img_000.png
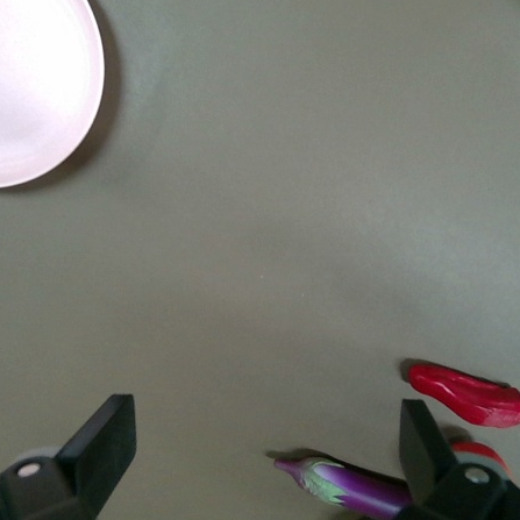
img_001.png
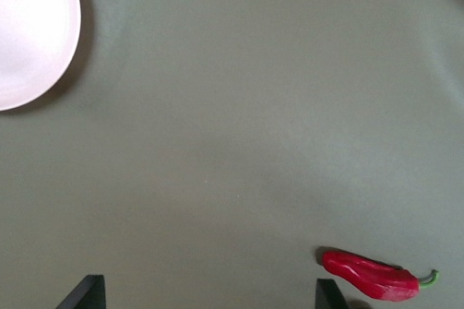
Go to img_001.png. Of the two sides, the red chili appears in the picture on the right.
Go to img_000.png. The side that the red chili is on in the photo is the right.
